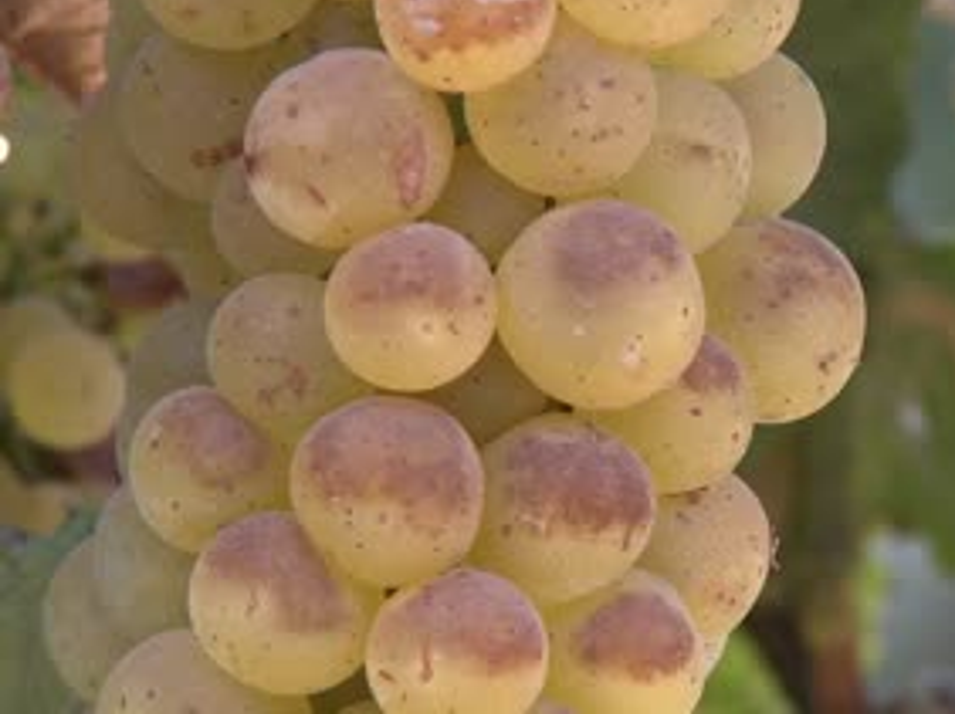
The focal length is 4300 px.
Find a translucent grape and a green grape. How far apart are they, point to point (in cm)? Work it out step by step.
Translucent grape: pixel (347, 147), depth ≈ 29.0 cm
Green grape: pixel (601, 302), depth ≈ 29.0 cm
Difference in the image plane ≈ 2.0 cm
Depth difference = 29.0 − 29.0 = 0.0 cm
Distance = √(difference in the image plane² + depth difference²) = √(2.0² + 0.0²) = 2.0 cm
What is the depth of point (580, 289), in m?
0.291
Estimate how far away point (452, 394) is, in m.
0.298
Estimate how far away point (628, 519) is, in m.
0.292
